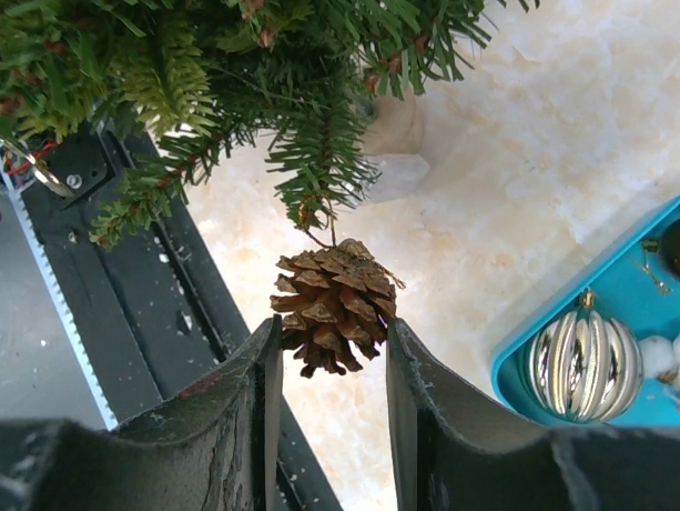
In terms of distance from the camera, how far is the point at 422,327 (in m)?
0.38

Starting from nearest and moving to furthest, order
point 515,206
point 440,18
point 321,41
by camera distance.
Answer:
1. point 440,18
2. point 321,41
3. point 515,206

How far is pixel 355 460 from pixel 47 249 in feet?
1.17

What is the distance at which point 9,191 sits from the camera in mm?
495

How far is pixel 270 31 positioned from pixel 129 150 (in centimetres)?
40.8

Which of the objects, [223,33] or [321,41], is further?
[321,41]

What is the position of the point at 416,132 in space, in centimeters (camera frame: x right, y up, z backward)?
(5.8, 9.3, -36.3)

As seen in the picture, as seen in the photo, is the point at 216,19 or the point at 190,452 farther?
the point at 216,19

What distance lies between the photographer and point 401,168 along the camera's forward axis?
0.35 m

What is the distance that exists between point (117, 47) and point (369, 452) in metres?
0.34

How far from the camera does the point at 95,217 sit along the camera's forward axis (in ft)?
1.52

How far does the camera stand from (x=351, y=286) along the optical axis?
13.2 cm

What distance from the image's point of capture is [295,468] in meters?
0.40

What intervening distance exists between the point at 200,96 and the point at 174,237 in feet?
1.16

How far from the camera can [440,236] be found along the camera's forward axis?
0.38 metres

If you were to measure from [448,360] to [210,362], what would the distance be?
0.672 feet

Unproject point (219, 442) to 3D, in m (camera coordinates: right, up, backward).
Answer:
(-0.017, -0.026, -0.066)

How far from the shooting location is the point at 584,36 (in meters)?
0.36

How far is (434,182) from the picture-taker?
382mm

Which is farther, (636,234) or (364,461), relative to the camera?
(364,461)

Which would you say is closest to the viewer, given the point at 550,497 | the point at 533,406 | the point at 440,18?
the point at 550,497

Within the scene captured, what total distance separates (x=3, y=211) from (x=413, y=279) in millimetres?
423

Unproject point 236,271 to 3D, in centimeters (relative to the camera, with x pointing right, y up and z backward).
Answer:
(-9.0, -1.4, -42.4)
